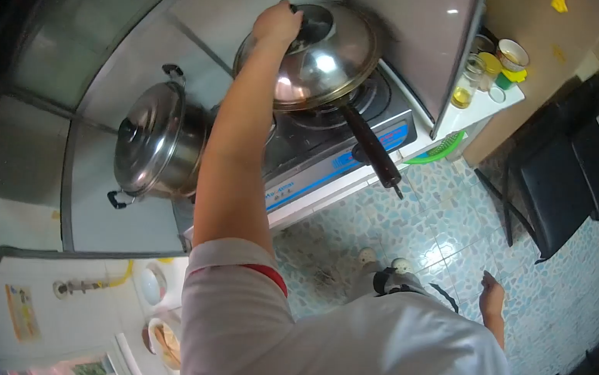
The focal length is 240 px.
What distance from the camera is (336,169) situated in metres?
0.561

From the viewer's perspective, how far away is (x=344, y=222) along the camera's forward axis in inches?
53.40

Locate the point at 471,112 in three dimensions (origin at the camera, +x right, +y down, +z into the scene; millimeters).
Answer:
(467, -220, 511)

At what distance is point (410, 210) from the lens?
123.3 cm

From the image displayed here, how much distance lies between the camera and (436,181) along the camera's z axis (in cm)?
118.0

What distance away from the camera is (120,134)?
1.465 ft

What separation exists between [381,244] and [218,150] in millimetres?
1229

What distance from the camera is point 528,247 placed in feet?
2.921

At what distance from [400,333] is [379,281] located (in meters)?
0.262

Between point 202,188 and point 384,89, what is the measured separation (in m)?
0.473

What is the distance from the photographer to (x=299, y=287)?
4.520ft

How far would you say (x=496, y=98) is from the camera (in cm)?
47.9

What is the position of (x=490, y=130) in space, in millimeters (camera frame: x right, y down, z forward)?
(833, -275, 783)

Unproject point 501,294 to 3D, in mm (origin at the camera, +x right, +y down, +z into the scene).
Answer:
(437, 228, 339)

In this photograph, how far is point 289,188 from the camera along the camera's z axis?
58.8 cm

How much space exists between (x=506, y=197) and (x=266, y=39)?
4.560 feet
